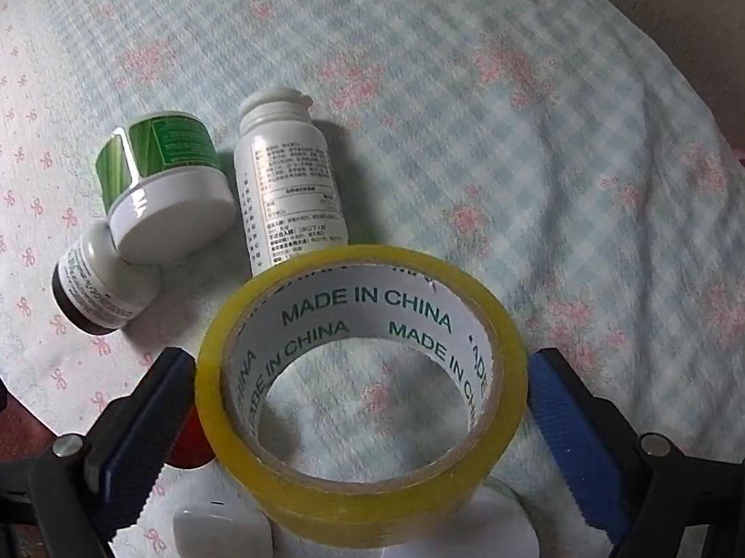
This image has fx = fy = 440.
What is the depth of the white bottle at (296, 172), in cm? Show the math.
True span ≈ 4.7 cm
Endpoints: (238, 186), (330, 164)
Apparent span = √((330 − 238)² + (186 − 164)²) = 95 px
Depth = focal length × true span / apparent span = 440 × 4.7 / 95 = 21.8 cm
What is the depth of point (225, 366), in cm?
10.9
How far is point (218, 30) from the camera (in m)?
0.279
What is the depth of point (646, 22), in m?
0.350
